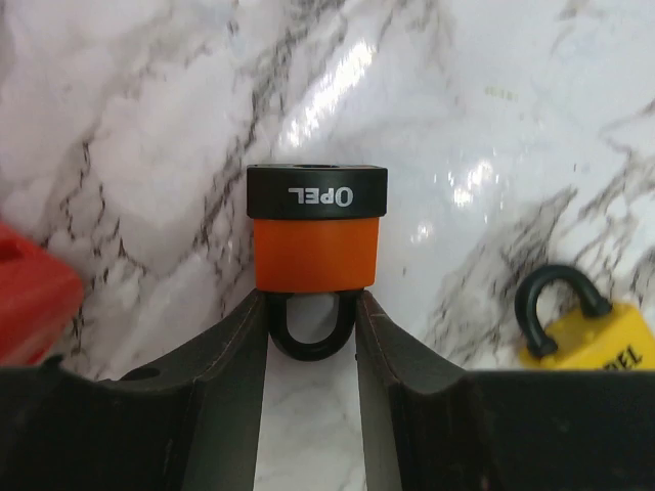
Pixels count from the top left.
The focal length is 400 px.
Relative to the camera, point 415,249 sits at a depth of 0.155 m.
Relative to the camera, point 195,87 sits at a depth of 0.139 m.
Relative to the camera, point 219,76 sits at a depth of 0.139 m.
Relative to the camera, point 346,332 sits at a depth of 0.147 m.
